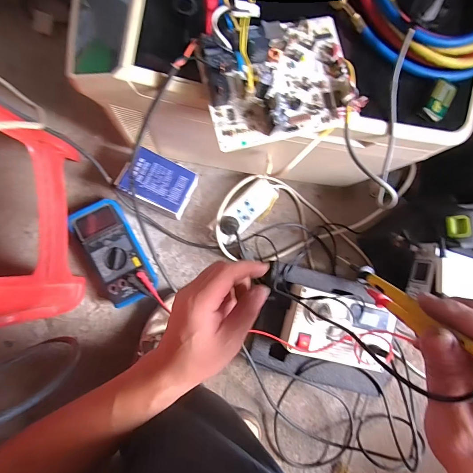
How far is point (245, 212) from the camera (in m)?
0.601
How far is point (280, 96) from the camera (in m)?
0.308
